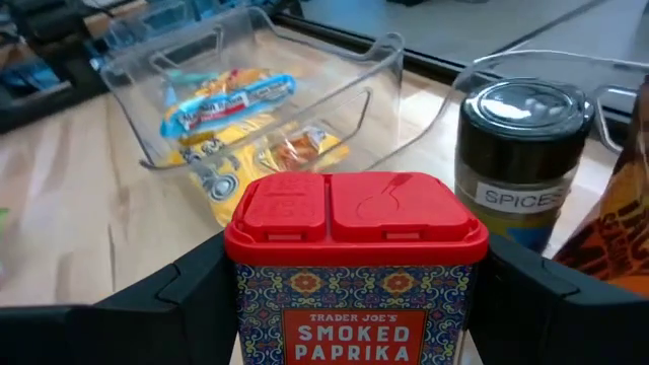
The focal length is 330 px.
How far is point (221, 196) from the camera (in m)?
0.232
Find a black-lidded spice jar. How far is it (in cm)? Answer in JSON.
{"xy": [522, 143], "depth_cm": 11.1}
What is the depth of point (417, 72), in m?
0.386
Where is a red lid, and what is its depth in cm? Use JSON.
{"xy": [355, 254], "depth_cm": 7.6}
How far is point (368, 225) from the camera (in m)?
0.077
